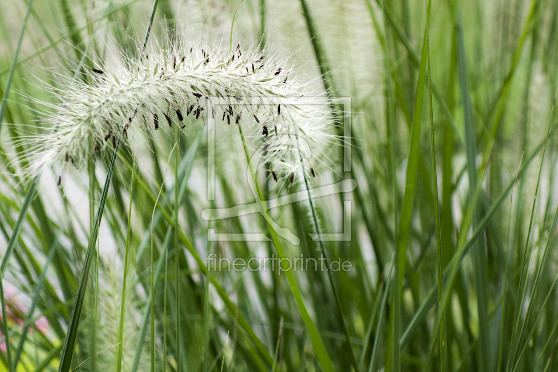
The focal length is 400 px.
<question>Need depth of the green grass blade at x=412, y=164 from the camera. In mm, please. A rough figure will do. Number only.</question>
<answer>184</answer>
